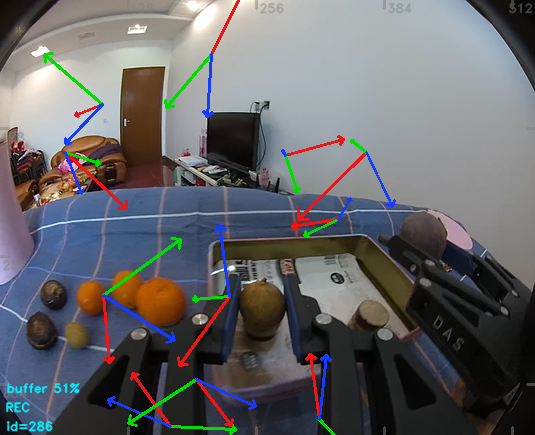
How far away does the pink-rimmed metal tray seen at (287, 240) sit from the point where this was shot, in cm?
23 centimetres

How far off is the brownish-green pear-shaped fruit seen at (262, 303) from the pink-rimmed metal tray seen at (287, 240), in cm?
13 centimetres

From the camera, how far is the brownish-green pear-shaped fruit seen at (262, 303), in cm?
10 centimetres

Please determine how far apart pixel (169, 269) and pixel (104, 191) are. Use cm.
18 centimetres

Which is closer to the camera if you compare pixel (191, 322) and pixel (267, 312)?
pixel (191, 322)

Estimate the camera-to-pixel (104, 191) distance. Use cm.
25 centimetres

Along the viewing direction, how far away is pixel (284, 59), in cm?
112 centimetres

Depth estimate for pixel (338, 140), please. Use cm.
105 centimetres

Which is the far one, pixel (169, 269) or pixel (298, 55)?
pixel (298, 55)

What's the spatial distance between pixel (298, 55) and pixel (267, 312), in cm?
157 centimetres

